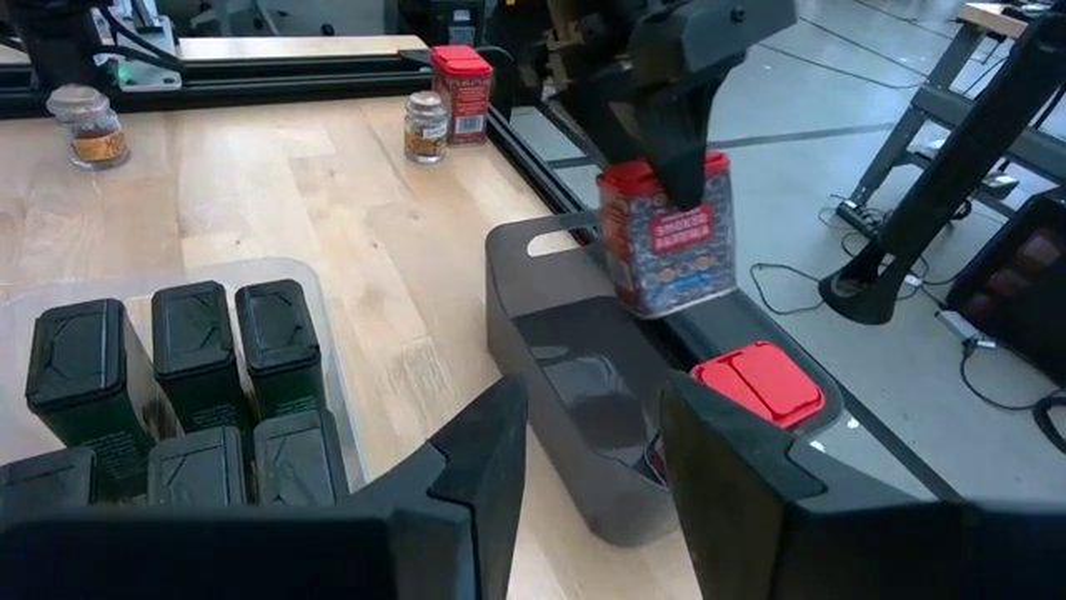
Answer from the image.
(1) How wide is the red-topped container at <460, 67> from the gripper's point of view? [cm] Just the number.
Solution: 5.0
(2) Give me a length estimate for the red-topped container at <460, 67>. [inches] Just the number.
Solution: 3.8
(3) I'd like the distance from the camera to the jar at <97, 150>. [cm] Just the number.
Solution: 43.4
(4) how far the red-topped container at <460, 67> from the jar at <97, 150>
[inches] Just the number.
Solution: 12.4
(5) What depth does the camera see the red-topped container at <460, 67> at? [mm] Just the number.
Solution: 517
